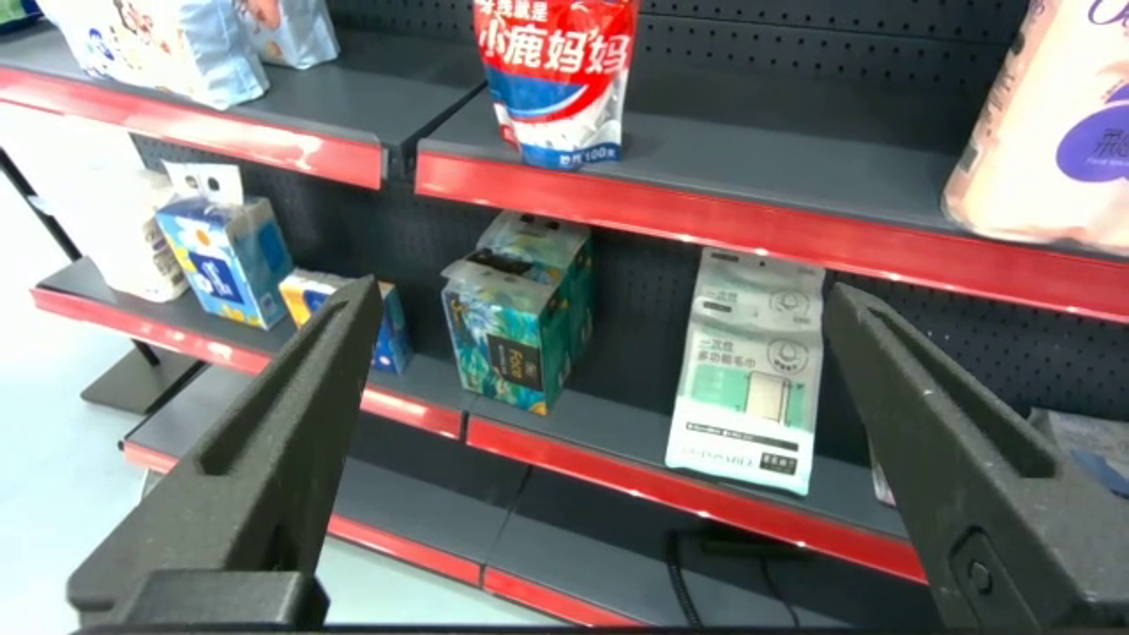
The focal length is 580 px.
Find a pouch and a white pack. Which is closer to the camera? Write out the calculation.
Pouch: pixel (551, 80), depth ≈ 45.6 cm
White pack: pixel (750, 369), depth ≈ 71.7 cm
Comparison: 45.6 < 71.7
Closer: pouch
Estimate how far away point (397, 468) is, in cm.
107.1
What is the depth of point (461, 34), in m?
0.726
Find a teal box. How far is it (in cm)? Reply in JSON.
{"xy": [517, 311], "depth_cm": 65.8}
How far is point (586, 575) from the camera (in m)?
0.942
